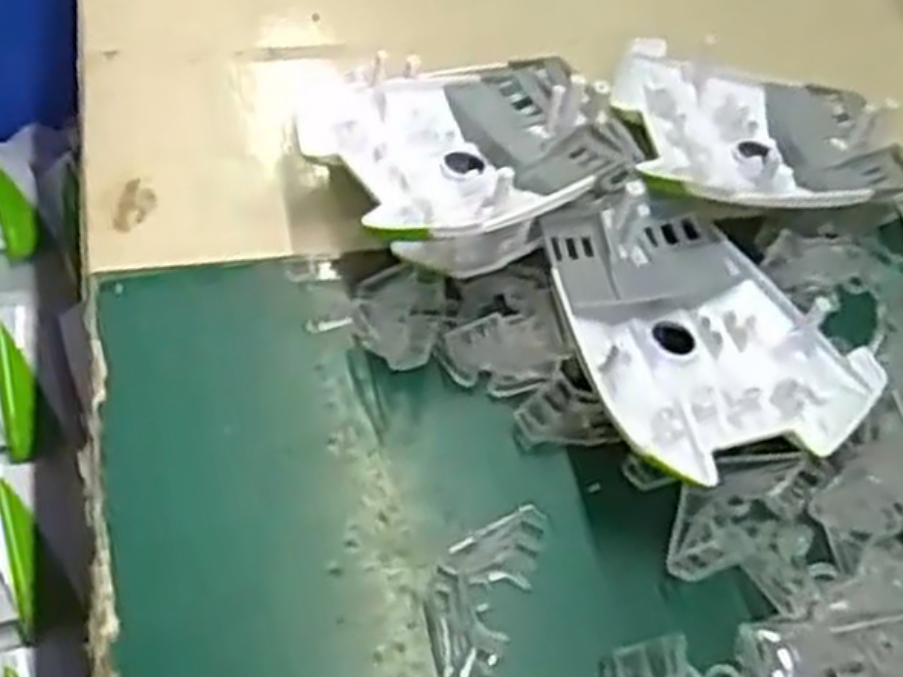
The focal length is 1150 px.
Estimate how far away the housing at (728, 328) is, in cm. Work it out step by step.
Opposite edges: (544, 227), (833, 454)
True span ≈ 13.0 cm
Apparent span = sqrt((833 - 544)^2 + (454 - 227)^2) = 367 px
Distance from the camera = focal length * true span / apparent span = 1150 * 13.0 / 367 = 40.7 cm
